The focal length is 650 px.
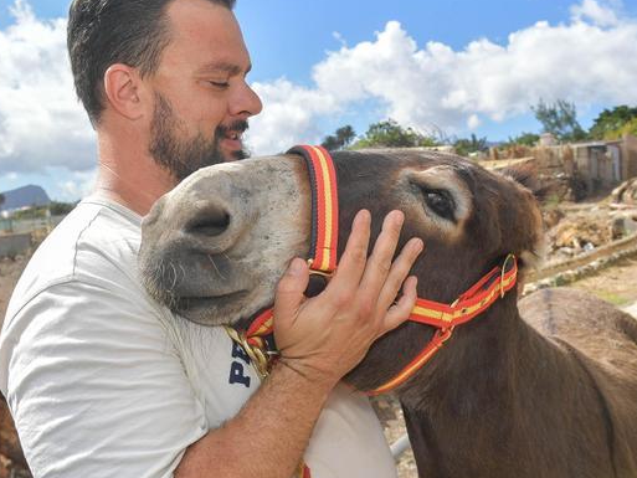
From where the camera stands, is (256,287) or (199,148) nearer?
(256,287)

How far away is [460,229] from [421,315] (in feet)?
0.85

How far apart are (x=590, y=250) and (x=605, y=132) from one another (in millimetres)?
30926

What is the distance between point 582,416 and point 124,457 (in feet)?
5.43

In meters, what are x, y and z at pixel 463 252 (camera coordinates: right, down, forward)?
(0.40, 0.04, 1.78)

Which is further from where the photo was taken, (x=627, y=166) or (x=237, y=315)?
(x=627, y=166)

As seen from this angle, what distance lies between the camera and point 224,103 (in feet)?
6.73

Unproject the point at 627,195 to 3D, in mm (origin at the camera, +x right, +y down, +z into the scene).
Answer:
(9679, -1355, 20238)

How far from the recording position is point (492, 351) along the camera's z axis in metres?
1.91

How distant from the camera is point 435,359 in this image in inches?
70.7

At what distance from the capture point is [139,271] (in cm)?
146

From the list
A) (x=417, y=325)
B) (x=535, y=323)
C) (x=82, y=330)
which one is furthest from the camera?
(x=535, y=323)

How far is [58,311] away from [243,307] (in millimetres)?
390

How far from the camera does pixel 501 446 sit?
1904 millimetres

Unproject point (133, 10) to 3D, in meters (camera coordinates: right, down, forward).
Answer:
(-0.55, -0.68, 1.97)

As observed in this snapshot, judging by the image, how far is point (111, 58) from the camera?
1.99 meters

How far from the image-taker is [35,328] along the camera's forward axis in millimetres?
1358

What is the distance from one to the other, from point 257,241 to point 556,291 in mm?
3489

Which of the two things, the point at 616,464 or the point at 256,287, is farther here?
the point at 616,464

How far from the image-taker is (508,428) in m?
1.92

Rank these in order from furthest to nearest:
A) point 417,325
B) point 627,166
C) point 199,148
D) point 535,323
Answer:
point 627,166 → point 535,323 → point 199,148 → point 417,325

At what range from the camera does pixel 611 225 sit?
15.9 m

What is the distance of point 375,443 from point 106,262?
35.8 inches
